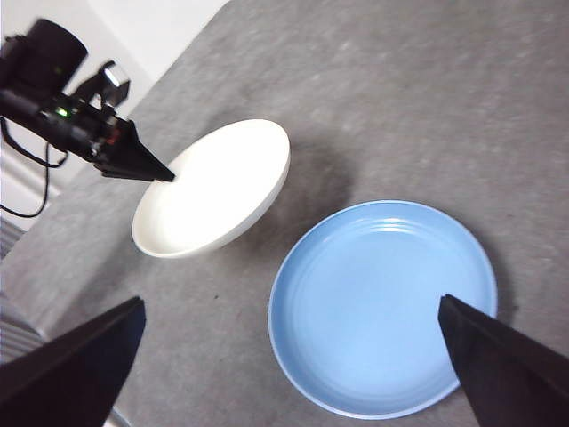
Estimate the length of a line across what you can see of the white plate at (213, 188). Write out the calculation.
Real size ≈ 19.2 cm
Edges: (150, 255), (280, 125)
Size in the image = √((280 − 150)² + (255 − 125)²) = 184 px
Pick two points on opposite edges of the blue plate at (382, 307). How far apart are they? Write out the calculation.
Real size ≈ 19.5 cm
Edges: (325, 408), (433, 208)
Size in the image = √((433 − 325)² + (408 − 208)²) = 227 px
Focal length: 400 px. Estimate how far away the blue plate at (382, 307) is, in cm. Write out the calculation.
Depth = focal length × real size / size in the image = 400 × 19.5 / 227 = 34.4 cm
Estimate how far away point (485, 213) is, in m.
0.372
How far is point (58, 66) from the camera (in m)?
0.401
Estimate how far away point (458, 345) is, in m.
0.110
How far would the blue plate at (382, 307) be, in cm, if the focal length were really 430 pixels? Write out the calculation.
Depth = focal length × real size / size in the image = 430 × 19.5 / 227 = 36.9 cm
